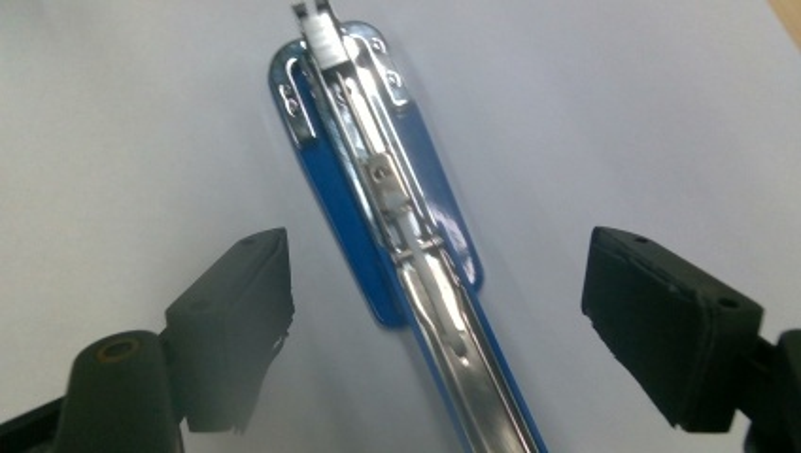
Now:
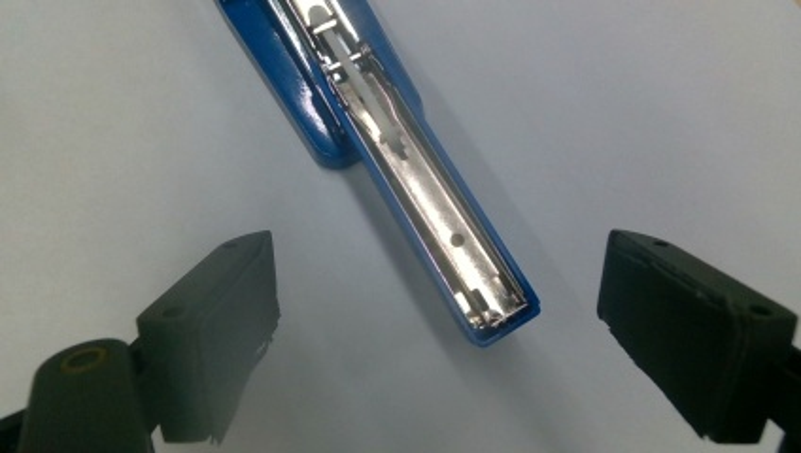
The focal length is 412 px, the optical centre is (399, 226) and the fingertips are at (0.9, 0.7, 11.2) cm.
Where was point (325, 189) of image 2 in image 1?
[380, 348]
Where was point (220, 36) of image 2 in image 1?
[292, 177]
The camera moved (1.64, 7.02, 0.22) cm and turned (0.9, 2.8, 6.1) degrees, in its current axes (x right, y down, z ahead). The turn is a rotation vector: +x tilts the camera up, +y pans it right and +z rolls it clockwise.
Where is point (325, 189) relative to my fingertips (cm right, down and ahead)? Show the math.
Same point in image 1: (380, 348)
Lens distortion: small
With the camera's turn undone = (380, 348) rotated by (-0.9, -2.8, -6.1) degrees = (373, 358)
Parallax in y = 358 - 189 = 169 px
Pixels from centre = 358 - 226 = 132 px
Depth = (focal length × move down - pixels from centre × move ahead) / parallax = (412 × 7.02 - 132 × 0.22) / 169 = (2892.24 - 29.04) / 169 = 2863.2 / 169 = 16.9 cm
Right of the camera = (x - centre x) × depth / focal length = (325 - 399) × 16.9 / 412 = -3.0 cm
Down from the camera = (y - centre y) × depth / focal length = (189 - 226) × 16.9 / 412 = -1.5 cm
Offset = (right, down, depth) - fingertips = (-3.0, -1.5, 16.9) - (0.9, 0.7, 11.2) = (-3.9, -2.2, 5.7) cm
Would closing now pinch that exact spot? no
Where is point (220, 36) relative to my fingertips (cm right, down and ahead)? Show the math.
Same point in image 1: (292, 177)
Lens distortion: small
With the camera's turn undone = (292, 177) rotated by (-0.9, -2.8, -6.1) degrees = (266, 196)
Parallax in y = 196 - 36 = 160 px
Pixels from centre = 196 - 226 = -30 px
Depth = (focal length × move down - pixels from centre × move ahead) / parallax = (412 × 7.02 - (-30) × 0.22) / 160 = (2892.24 - (-6.6)) / 160 = 2898.84 / 160 = 18.1 cm
Right of the camera = (x - centre x) × depth / focal length = (220 - 399) × 18.1 / 412 = -7.9 cm
Down from the camera = (y - centre y) × depth / focal length = (36 - 226) × 18.1 / 412 = -8.3 cm
Offset = (right, down, depth) - fingertips = (-7.9, -8.3, 18.1) - (0.9, 0.7, 11.2) = (-8.8, -9.0, 6.9) cm
Would closing now pinch that exact spot? no
